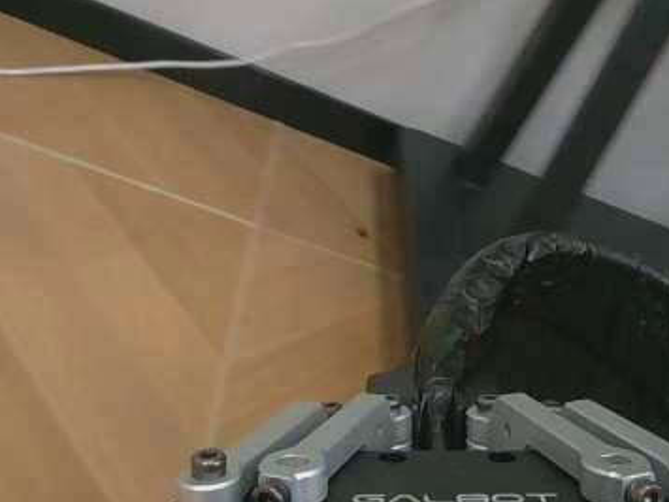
depth reading for the spot at pixel (215, 348)	0.66 m
distance camera to the spot at pixel (238, 427)	0.61 m
the spot at pixel (261, 348) vs the spot at pixel (317, 246) nearer camera	The spot at pixel (261, 348)
more distant: the spot at pixel (142, 378) or the spot at pixel (51, 102)	The spot at pixel (51, 102)
direct distance the spot at pixel (238, 427)–the spot at pixel (98, 331)	0.14 m
